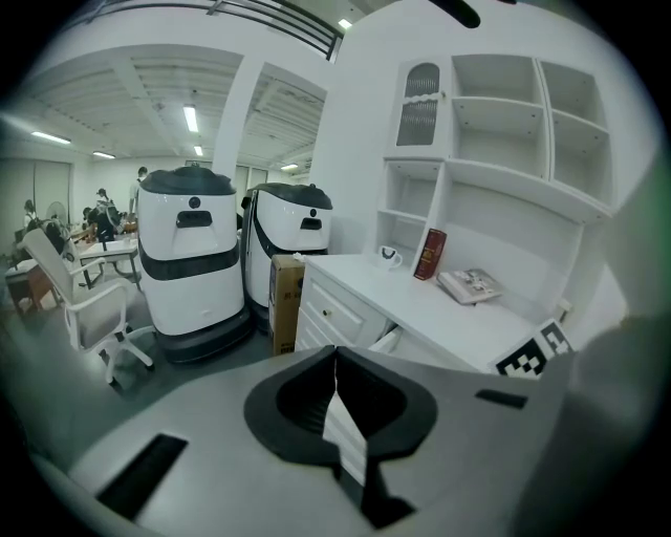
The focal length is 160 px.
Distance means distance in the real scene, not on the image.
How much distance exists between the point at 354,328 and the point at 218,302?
85.9cm

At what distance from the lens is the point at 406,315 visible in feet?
1.22

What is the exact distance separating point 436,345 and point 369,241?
2.179ft

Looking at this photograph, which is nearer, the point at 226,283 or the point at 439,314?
the point at 439,314

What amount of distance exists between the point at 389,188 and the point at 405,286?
1.802 feet

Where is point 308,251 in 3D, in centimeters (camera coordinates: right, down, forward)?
(-18.8, -12.1, 115.2)

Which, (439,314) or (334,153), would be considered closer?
(439,314)

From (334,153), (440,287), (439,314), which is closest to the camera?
(439,314)

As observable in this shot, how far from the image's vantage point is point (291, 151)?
4.17 m

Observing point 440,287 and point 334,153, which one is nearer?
point 440,287

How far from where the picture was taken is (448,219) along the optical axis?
73.7cm

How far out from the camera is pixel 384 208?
798mm

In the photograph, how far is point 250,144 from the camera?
3632mm

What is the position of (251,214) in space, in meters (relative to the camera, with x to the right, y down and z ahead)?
(-0.619, -0.396, 1.068)

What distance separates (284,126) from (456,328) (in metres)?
4.17

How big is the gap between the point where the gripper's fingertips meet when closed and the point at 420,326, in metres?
0.31

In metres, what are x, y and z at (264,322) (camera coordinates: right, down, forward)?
(-0.530, 0.420, 1.116)

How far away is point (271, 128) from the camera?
9.050ft

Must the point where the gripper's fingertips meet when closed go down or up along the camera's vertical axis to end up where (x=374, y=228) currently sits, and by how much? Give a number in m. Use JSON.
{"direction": "up", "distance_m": 0.268}

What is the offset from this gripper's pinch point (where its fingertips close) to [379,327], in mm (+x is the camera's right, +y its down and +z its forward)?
(113, 110, 294)

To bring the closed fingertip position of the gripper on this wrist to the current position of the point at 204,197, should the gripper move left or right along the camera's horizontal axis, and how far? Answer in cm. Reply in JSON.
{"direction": "left", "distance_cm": 63.0}

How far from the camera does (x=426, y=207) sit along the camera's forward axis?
802 mm

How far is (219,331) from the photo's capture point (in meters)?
0.86

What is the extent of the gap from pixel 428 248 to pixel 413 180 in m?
0.49

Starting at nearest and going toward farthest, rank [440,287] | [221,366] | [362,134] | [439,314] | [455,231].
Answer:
1. [439,314]
2. [440,287]
3. [455,231]
4. [221,366]
5. [362,134]

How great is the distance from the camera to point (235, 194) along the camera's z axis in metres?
0.78

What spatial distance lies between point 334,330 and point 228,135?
5.963ft
